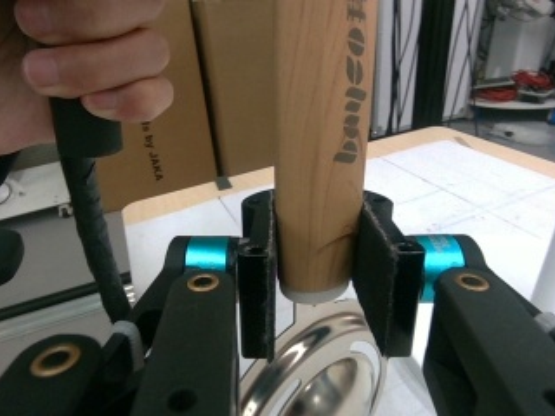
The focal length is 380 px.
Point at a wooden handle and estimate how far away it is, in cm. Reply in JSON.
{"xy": [323, 28], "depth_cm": 8.0}
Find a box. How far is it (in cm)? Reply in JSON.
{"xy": [162, 163], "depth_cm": 185.5}
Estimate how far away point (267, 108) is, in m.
1.85
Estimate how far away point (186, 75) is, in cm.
171.8
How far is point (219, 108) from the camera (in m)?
1.76
